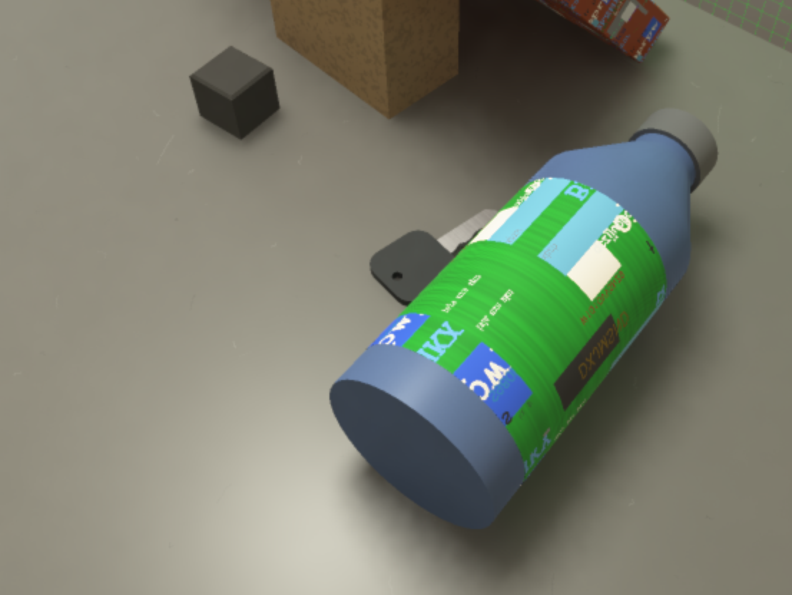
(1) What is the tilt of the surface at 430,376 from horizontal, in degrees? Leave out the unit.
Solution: 0
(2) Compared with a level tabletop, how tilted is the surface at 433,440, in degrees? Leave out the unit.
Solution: 90
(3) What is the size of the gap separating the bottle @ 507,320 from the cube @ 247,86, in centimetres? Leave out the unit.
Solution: 12.3
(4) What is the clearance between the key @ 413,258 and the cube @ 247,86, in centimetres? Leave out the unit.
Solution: 8.4
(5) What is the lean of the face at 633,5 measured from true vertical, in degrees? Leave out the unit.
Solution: 0
